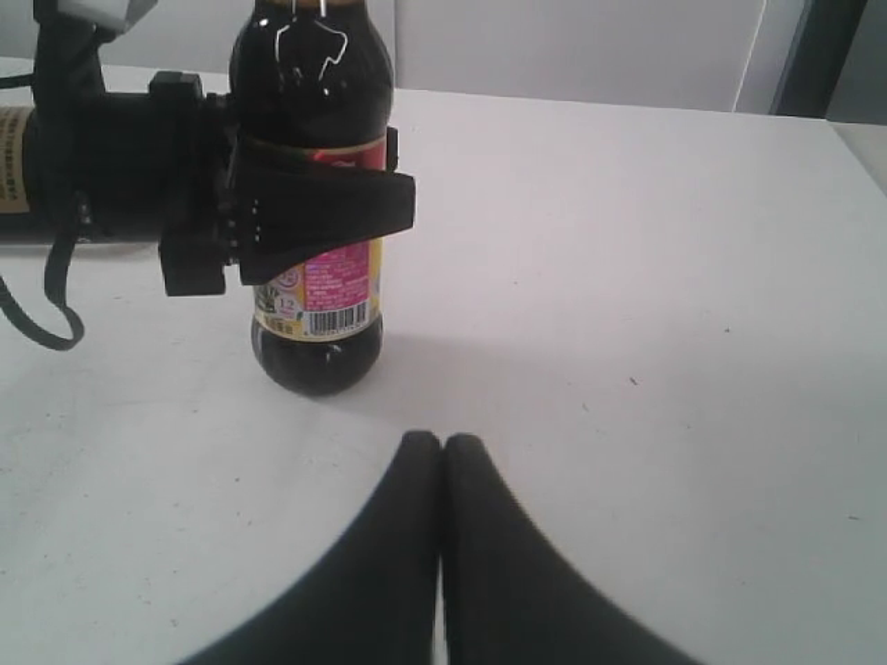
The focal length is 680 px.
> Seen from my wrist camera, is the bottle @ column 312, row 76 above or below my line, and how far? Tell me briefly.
Approximately 2.5 in up.
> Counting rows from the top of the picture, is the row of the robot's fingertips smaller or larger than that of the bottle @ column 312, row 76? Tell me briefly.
The row number is larger for the robot's fingertips.
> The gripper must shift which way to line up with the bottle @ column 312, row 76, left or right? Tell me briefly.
Left!
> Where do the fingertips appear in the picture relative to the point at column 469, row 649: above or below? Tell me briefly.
The fingertips appear above the point at column 469, row 649 in the picture.
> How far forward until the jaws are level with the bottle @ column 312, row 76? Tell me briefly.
Estimated 6.2 in.
